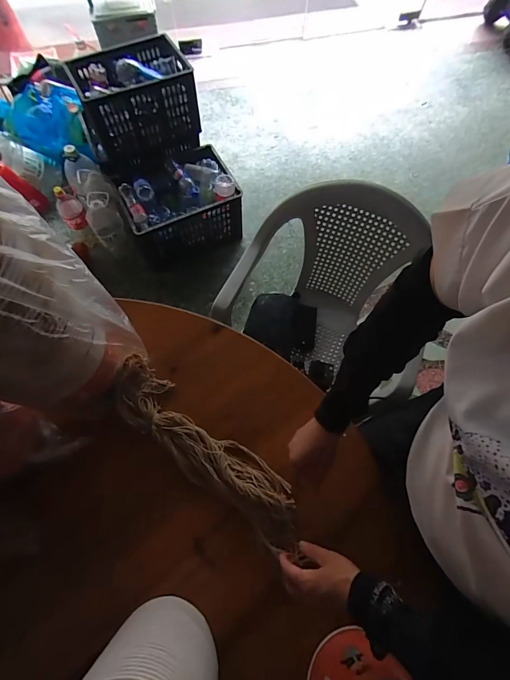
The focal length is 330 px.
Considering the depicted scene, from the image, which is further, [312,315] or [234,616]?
[312,315]

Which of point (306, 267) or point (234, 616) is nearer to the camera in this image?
point (234, 616)

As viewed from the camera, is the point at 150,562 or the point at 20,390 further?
the point at 150,562

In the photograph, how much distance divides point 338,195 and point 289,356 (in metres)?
0.486

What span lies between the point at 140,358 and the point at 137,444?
156 mm

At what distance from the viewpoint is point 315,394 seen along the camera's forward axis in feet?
2.134

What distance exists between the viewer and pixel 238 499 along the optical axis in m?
0.554

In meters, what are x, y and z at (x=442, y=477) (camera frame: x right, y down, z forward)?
(0.192, 0.141, 0.335)

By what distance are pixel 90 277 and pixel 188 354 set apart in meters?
0.287

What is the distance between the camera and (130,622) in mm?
461

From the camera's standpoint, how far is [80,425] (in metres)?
0.567

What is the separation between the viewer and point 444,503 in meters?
0.329

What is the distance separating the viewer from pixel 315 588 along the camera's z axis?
41.1 centimetres

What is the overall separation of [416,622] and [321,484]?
20.9 centimetres

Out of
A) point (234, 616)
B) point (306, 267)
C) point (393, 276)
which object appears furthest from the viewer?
point (306, 267)

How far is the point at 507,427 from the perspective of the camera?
22.7 centimetres

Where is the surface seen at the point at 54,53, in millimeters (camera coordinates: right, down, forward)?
(-1136, -1626, 1857)

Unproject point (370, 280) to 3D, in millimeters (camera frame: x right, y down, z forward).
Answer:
(345, -177, 978)

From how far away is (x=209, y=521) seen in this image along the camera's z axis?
1.791ft

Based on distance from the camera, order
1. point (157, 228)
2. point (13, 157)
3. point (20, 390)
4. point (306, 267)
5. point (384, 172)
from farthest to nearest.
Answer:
point (384, 172) > point (13, 157) > point (157, 228) > point (306, 267) > point (20, 390)

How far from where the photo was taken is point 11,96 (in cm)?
164.7

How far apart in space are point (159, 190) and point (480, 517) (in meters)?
1.533

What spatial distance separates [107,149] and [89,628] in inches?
62.40
